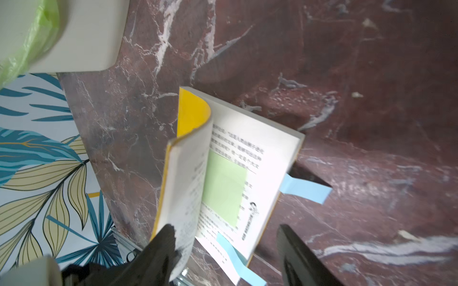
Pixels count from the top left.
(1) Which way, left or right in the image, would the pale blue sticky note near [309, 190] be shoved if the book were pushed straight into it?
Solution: right
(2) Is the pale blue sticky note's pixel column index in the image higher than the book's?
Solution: yes
